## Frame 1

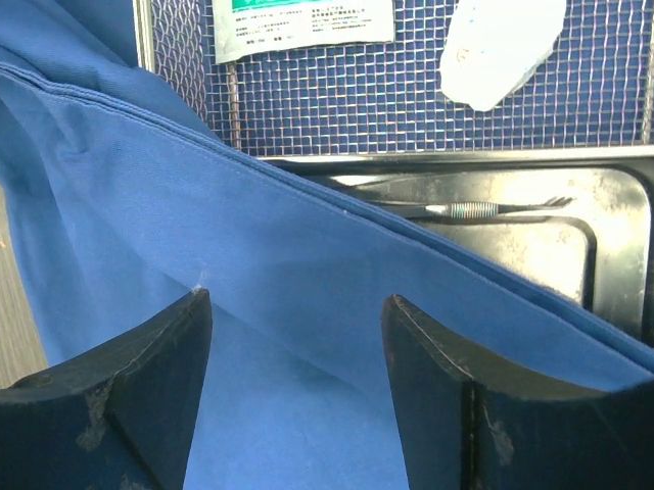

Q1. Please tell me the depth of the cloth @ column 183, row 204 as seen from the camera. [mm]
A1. 189 millimetres

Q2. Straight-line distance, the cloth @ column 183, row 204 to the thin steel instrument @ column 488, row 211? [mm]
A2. 156 millimetres

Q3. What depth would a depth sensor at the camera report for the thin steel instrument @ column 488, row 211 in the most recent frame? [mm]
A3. 239 millimetres

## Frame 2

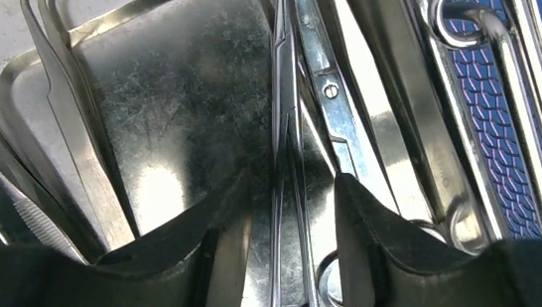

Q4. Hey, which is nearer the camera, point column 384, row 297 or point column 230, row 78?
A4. Point column 384, row 297

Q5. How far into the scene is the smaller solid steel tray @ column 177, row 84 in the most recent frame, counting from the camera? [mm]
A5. 146 millimetres

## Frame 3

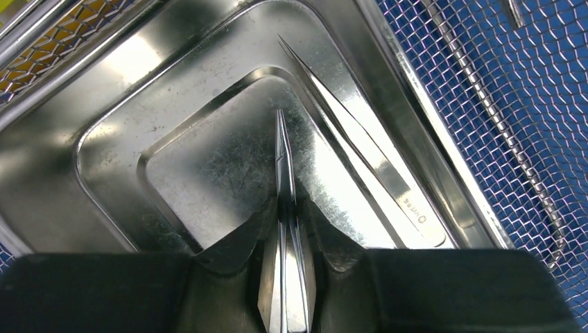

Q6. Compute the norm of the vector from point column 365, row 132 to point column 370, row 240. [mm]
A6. 59 millimetres

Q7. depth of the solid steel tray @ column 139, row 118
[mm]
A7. 149 millimetres

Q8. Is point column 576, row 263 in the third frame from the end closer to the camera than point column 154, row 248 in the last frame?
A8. Nope

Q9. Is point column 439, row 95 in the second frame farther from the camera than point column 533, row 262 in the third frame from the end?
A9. Nope

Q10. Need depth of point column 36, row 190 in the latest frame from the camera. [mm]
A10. 129 millimetres

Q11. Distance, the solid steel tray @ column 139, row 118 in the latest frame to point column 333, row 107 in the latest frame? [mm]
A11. 97 millimetres

